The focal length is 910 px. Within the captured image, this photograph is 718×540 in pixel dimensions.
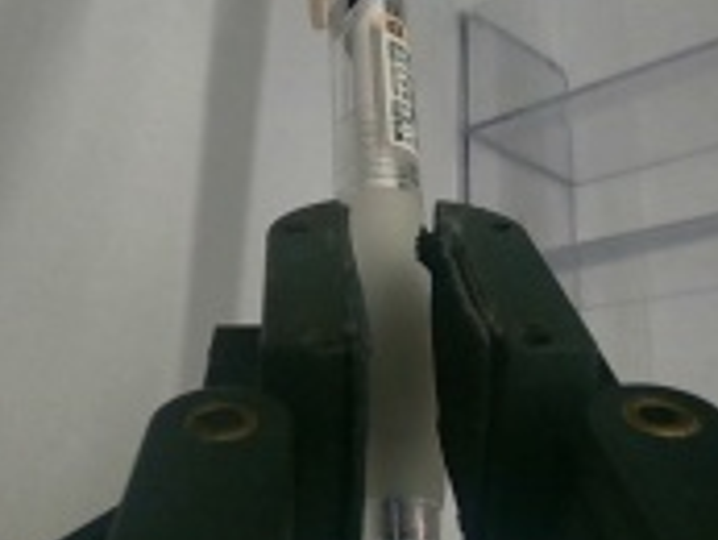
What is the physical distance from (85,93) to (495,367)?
0.127 meters

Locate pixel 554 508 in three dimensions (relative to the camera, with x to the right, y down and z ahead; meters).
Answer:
(0.016, 0.020, 0.078)

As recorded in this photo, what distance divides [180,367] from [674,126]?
0.402 ft

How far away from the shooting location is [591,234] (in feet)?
0.717

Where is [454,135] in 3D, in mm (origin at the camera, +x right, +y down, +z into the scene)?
(27, -38, 257)

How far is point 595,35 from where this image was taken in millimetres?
230

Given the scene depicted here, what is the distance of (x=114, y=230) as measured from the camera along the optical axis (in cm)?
17.4

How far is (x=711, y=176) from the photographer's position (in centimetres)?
19.9

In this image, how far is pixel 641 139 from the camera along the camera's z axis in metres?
0.213

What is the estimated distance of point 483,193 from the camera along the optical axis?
0.248m

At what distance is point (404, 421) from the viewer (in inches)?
3.48

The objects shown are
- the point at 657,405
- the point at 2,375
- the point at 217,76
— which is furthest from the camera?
the point at 217,76

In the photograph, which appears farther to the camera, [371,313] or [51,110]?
[51,110]

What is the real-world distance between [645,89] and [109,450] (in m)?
0.145

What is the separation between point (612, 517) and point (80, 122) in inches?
5.43

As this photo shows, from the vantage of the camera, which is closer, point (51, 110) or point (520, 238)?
point (520, 238)

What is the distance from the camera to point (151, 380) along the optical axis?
174mm
